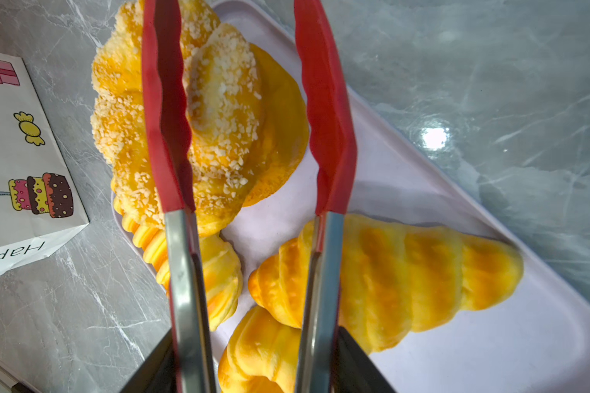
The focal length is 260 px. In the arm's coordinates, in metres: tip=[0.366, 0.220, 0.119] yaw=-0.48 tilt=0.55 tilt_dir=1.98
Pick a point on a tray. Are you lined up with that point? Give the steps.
Tray: pixel (519, 362)
Spot straight below the gripper: (259, 340)
Gap right in the image ≈ 0.113 m
Gap up in the image ≈ -0.045 m
Image right, in the arm's axes = (cos(yaw), sin(yaw)) = (cos(-0.48), sin(-0.48)) = (0.887, -0.462)
Image up, in the arm's axes = (-sin(yaw), cos(yaw)) = (0.462, 0.887)
Move = gap right * image right + gap up * image up = 0.113 * (0.887, -0.462) + (-0.045) * (0.462, 0.887) = (0.079, -0.092) m
Goal = tip + move = (0.366, 0.220) + (0.079, -0.092) = (0.445, 0.128) m
Distance to move = sqrt(0.079^2 + (-0.092)^2) = 0.121 m
Lined up (within 0.02 m)? 0.121 >= 0.02, so no
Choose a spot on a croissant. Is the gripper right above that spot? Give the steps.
Croissant: pixel (416, 273)
Spot straight below the gripper: (259, 340)
Gap right in the image ≈ 0.056 m
Gap up in the image ≈ 0.009 m
Image right, in the arm's axes = (cos(yaw), sin(yaw)) = (cos(-0.48), sin(-0.48)) = (0.887, -0.462)
Image up, in the arm's axes = (-sin(yaw), cos(yaw)) = (0.462, 0.887)
Move = gap right * image right + gap up * image up = 0.056 * (0.887, -0.462) + 0.009 * (0.462, 0.887) = (0.054, -0.018) m
Goal = tip + move = (0.366, 0.220) + (0.054, -0.018) = (0.420, 0.202) m
Distance to move = sqrt(0.054^2 + (-0.018)^2) = 0.057 m
Lined up (within 0.02 m)? 0.057 >= 0.02, so no
